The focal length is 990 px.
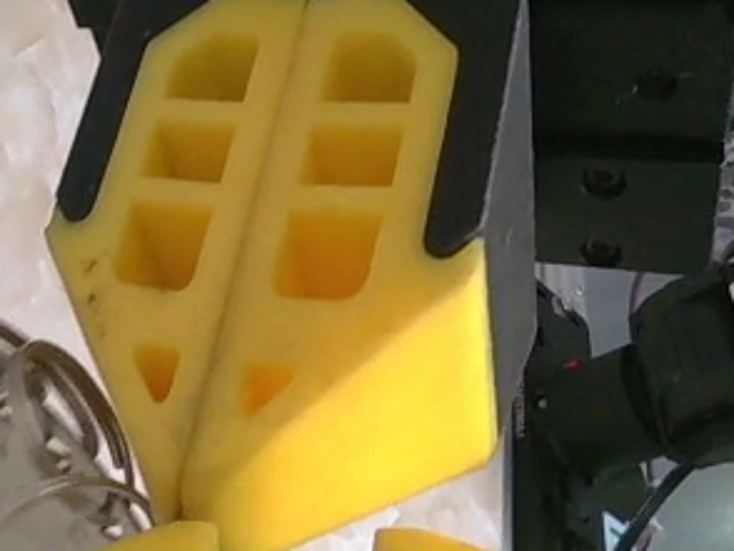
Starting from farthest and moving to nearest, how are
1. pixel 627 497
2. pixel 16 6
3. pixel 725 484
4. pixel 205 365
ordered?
pixel 725 484 → pixel 627 497 → pixel 16 6 → pixel 205 365

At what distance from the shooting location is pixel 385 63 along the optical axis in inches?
4.46

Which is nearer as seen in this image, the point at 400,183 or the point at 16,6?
the point at 400,183

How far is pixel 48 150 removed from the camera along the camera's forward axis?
15.29 inches

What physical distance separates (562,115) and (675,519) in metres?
0.566

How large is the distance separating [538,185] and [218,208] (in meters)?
0.065

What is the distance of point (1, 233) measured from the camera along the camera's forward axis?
356 millimetres

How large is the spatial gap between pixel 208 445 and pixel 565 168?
0.080m

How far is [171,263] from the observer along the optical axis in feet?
0.370

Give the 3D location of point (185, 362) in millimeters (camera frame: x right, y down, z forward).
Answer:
(-18, 9, 100)

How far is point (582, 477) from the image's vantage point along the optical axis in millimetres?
560

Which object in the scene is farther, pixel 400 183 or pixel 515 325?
pixel 515 325

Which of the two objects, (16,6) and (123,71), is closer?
(123,71)

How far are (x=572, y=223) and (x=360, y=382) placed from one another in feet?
0.238

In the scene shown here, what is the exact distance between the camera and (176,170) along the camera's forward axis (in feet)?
0.380

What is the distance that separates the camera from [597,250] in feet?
0.535

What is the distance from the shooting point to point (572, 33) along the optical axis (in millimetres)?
141

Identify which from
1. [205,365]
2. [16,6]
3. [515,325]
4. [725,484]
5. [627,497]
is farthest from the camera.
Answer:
[725,484]

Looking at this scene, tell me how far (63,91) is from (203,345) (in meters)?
0.340

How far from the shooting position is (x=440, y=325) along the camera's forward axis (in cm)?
9.8

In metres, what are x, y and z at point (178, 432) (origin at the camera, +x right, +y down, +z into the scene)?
(-0.019, 0.015, 0.097)

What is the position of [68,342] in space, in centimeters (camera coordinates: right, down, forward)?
(-11.1, 2.5, 36.0)
